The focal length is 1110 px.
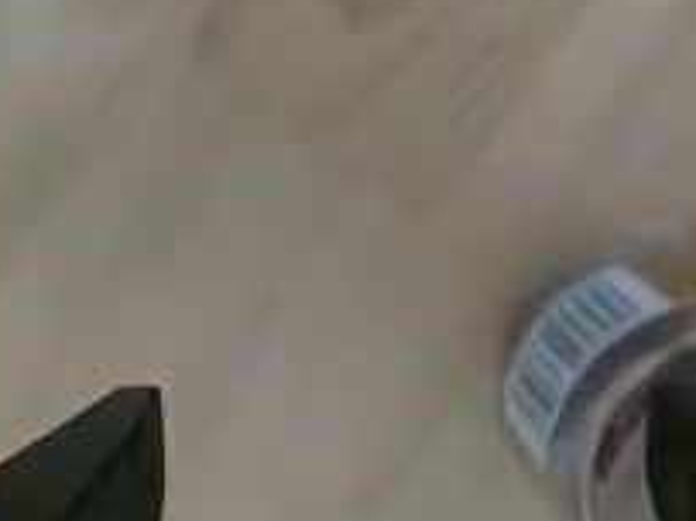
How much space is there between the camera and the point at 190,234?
6.23 inches

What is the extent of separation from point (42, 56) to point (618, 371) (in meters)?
0.087

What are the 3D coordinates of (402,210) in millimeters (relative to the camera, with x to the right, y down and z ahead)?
(8, -7, 163)

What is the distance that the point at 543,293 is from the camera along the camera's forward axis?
0.561ft

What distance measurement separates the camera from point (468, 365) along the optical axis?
17.2cm

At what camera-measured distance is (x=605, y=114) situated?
0.164m

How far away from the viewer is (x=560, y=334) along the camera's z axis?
160mm

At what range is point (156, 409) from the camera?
4.03 inches

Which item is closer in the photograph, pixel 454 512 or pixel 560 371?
pixel 560 371

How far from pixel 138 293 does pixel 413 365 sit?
4.3 cm

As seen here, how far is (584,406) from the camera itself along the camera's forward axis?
14.9 cm

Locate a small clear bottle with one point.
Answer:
(612, 430)

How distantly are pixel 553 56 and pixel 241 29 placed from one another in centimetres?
4.5

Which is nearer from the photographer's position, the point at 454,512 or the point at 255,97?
the point at 255,97

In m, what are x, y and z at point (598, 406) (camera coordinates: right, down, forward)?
(0.032, 0.019, 0.147)

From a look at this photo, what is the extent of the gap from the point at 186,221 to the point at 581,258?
0.060 meters

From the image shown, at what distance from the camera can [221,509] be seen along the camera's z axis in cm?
17.2
